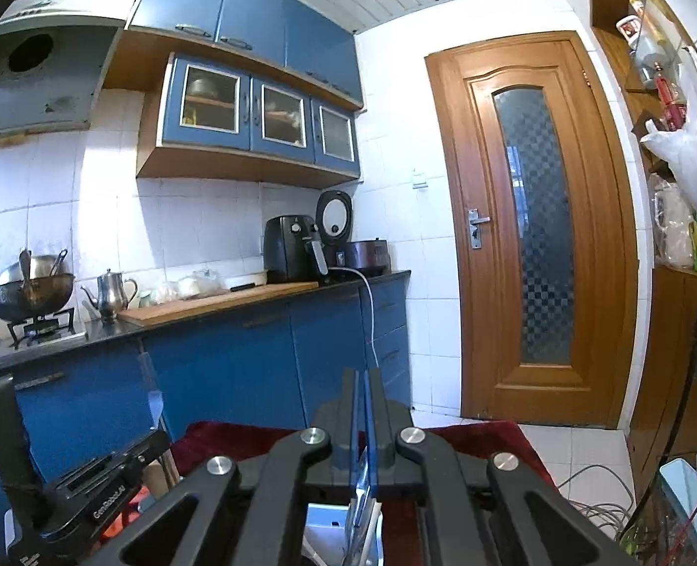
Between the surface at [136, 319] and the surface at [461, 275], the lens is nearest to the surface at [136, 319].
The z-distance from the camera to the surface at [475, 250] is 1278 millimetres.
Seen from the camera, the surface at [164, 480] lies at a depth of 178 millimetres.
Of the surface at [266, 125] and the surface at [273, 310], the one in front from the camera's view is the surface at [273, 310].
